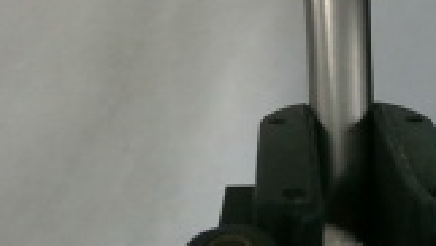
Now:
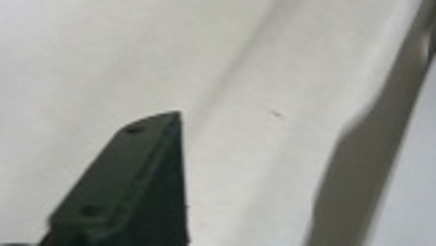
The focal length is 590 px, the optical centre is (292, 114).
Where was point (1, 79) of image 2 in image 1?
out of view
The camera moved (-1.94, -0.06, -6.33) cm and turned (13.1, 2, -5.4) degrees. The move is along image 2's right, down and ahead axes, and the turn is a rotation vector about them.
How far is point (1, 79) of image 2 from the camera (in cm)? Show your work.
In image 1: out of view, so can't triangulate
Estimated depth ≈ 20.5 cm
